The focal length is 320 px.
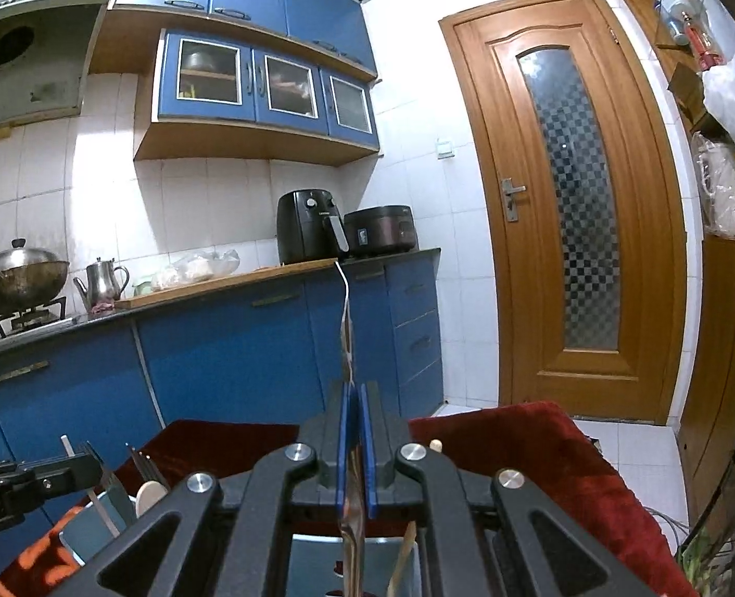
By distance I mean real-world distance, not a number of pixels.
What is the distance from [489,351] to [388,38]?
170.0cm

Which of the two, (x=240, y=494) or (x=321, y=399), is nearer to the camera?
(x=240, y=494)

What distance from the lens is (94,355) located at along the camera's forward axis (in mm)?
440

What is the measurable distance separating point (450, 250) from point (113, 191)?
1.406 m

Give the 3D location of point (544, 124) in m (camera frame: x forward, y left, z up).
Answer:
(1.017, -0.727, 0.710)

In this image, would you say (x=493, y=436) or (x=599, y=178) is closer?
(x=493, y=436)

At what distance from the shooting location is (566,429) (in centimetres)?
28.1

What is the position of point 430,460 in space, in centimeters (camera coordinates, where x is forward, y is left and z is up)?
(7.5, -1.7, -4.2)

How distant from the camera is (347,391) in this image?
0.365 ft

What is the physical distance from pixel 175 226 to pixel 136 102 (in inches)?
22.21

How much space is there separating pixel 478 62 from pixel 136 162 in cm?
147.8

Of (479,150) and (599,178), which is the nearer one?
(599,178)

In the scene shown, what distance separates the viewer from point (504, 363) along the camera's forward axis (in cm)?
133.4

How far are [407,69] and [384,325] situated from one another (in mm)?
1268

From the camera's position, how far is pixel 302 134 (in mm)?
1116

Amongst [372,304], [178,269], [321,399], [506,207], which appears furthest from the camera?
[506,207]

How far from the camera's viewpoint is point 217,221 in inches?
45.56

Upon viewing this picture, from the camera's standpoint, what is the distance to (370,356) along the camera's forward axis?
1095 millimetres

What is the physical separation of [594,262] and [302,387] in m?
1.163

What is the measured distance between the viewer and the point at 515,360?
1.301 metres

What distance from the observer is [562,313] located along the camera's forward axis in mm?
1140

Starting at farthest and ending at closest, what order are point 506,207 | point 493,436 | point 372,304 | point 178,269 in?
point 506,207 → point 372,304 → point 178,269 → point 493,436

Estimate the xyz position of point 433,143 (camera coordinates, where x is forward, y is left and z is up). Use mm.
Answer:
(1334, -310, 716)
